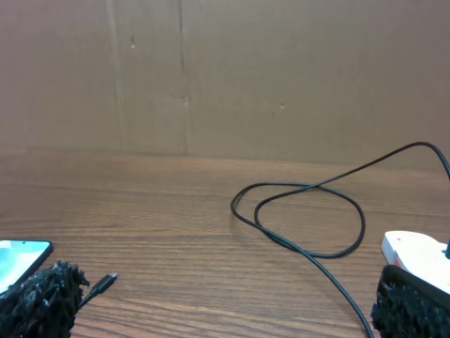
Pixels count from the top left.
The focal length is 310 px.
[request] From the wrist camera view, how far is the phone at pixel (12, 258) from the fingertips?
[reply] 0.375 meters, roughly.
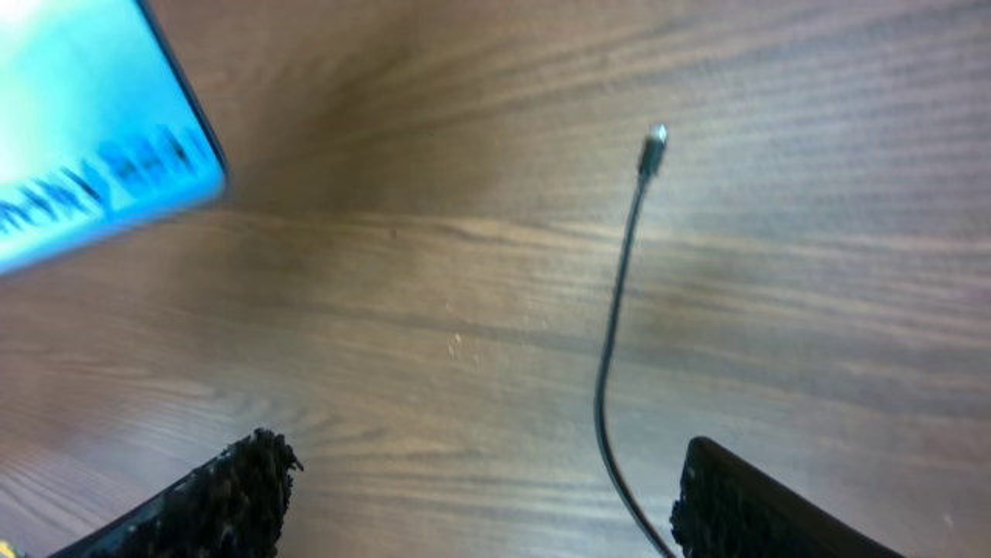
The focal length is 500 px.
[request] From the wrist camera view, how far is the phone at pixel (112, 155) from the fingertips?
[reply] 0.126 meters, roughly.
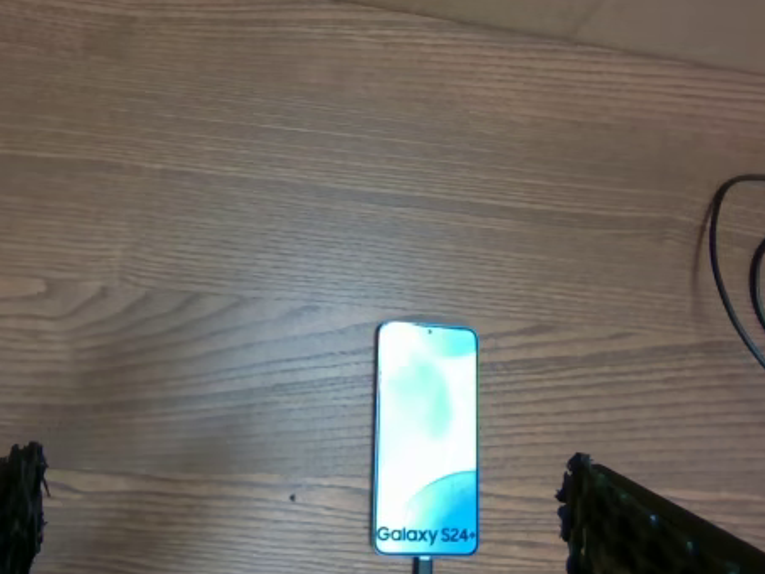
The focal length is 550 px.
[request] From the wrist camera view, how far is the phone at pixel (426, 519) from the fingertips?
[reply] 0.312 meters, roughly.
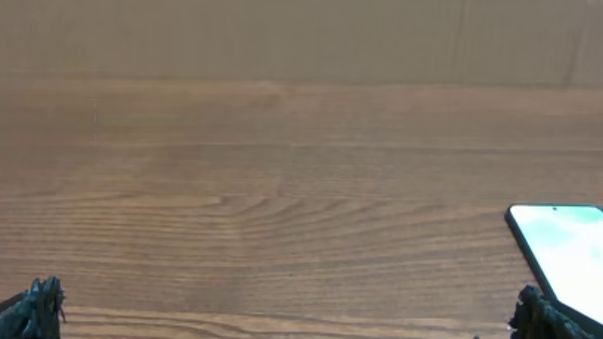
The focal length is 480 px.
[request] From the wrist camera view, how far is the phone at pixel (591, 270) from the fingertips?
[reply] 0.304 meters, roughly.
